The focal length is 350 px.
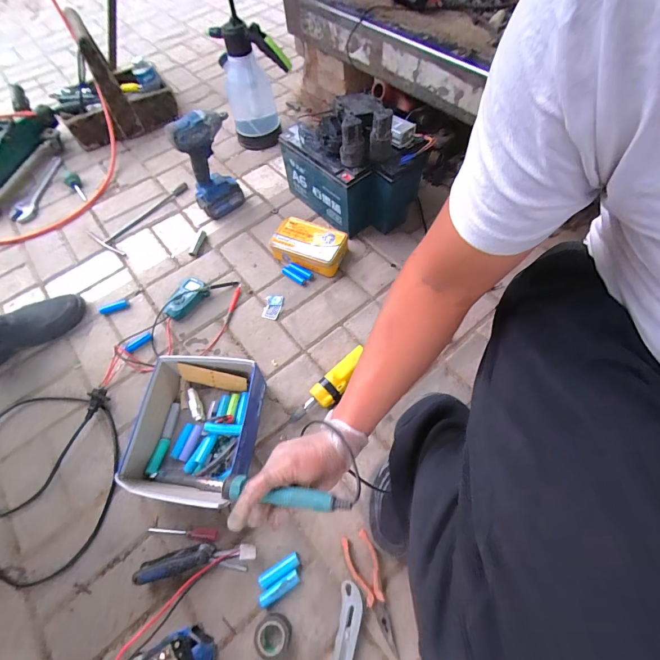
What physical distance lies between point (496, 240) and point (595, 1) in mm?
141

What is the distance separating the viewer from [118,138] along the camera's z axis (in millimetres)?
1116

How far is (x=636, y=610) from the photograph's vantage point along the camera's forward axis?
19.1 centimetres

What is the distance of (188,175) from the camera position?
1.021 metres

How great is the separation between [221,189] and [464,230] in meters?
0.785

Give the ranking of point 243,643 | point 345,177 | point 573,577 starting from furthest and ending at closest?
point 345,177 > point 243,643 > point 573,577

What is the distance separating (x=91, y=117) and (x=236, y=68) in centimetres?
52.4

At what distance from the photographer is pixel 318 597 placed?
1.721ft

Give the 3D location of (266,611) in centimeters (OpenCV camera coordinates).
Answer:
(-9.5, 42.4, 52.0)

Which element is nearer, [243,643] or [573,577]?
[573,577]

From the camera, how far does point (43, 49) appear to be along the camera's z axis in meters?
1.510

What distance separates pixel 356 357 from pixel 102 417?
51.4 cm

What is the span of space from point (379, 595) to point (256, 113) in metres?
1.202

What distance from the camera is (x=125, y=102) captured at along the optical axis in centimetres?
106.2

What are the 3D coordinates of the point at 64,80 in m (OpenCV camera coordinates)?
(-1.066, -1.005, 1.389)

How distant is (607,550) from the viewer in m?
0.210

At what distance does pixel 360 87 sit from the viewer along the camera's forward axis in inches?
37.33

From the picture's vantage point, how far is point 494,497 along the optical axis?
26.3 centimetres

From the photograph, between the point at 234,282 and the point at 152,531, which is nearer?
the point at 152,531

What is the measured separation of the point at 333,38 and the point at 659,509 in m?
1.120

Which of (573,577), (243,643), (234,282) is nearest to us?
(573,577)

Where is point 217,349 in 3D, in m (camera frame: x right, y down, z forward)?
(-0.244, 0.042, 0.748)

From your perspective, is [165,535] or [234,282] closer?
[165,535]
